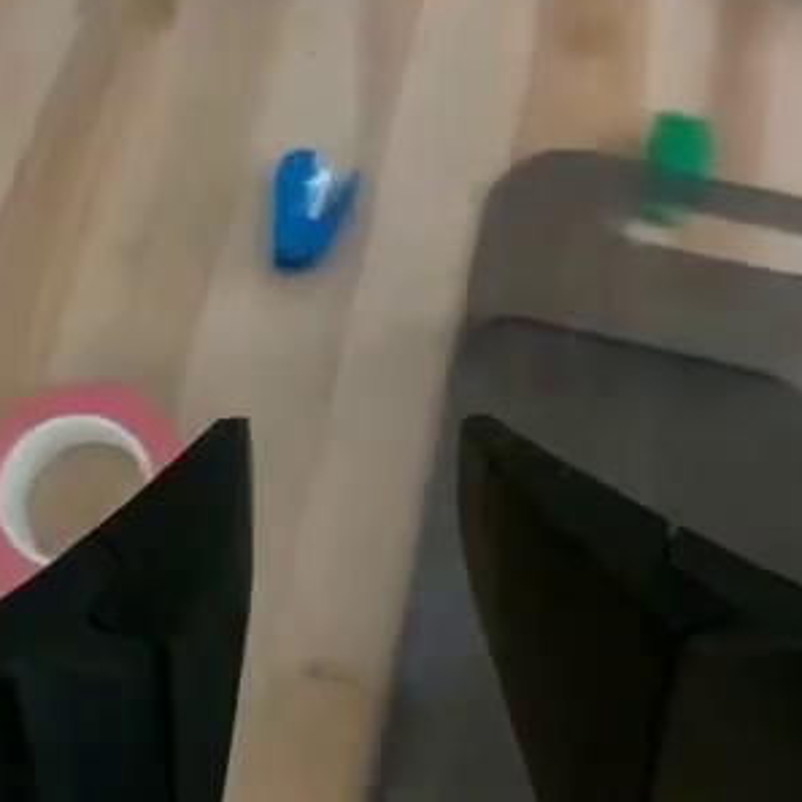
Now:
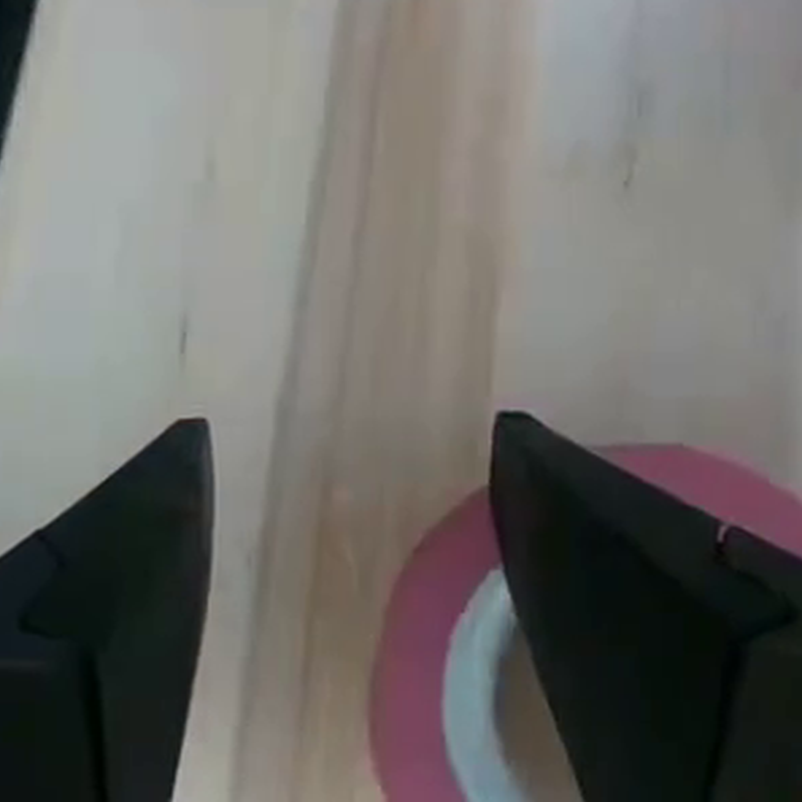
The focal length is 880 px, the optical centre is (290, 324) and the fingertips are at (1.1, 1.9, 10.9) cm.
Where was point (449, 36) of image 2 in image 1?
[72, 185]
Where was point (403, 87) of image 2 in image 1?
[43, 208]
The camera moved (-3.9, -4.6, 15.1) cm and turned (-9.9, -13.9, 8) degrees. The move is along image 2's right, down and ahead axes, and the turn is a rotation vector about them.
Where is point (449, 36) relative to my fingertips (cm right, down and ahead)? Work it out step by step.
Same point in image 1: (72, 185)
Lens distortion: small
Without the rotation = (72, 185) rotated by (9.9, 13.9, -8) degrees = (257, 48)
Shift in x = 257 - 449 = -192 px
Pixels from centre = 257 - 290 = -33 px
Depth = (focal length · move right - pixels from centre · move ahead) / shift = (880 · (-3.9) - (-33) · 15.1) / (-192) = (-3432 - (-498.3)) / (-192) = -2933.7 / (-192) = 15.3 cm
Right of the camera = (x - centre x) · depth / focal length = (449 - 290) · 15.3 / 880 = 2.8 cm
Down from the camera = (y - centre y) · depth / focal length = (36 - 324) · 15.3 / 880 = -5.0 cm
Offset = (right, down, depth) - fingertips = (2.8, -5.0, 15.3) - (1.1, 1.9, 10.9) = (1.7, -6.9, 4.4) cm
If I closed now, would that point be between the fingertips? no
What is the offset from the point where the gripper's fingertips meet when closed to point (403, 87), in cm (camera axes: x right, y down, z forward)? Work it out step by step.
Same point in image 1: (43, 208)
Lens distortion: small
Without the rotation = (43, 208) rotated by (9.9, 13.9, -8) degrees = (234, 77)
Shift in x = 234 - 403 = -169 px
Pixels from centre = 234 - 290 = -56 px
Depth = (focal length · move right - pixels from centre · move ahead) / shift = (880 · (-3.9) - (-56) · 15.1) / (-169) = (-3432 - (-845.6)) / (-169) = -2586.4 / (-169) = 15.3 cm
Right of the camera = (x - centre x) · depth / focal length = (403 - 290) · 15.3 / 880 = 2.0 cm
Down from the camera = (y - centre y) · depth / focal length = (87 - 324) · 15.3 / 880 = -4.1 cm
Offset = (right, down, depth) - fingertips = (2.0, -4.1, 15.3) - (1.1, 1.9, 10.9) = (0.9, -6.0, 4.4) cm
If I closed now, would that point be between the fingertips? no
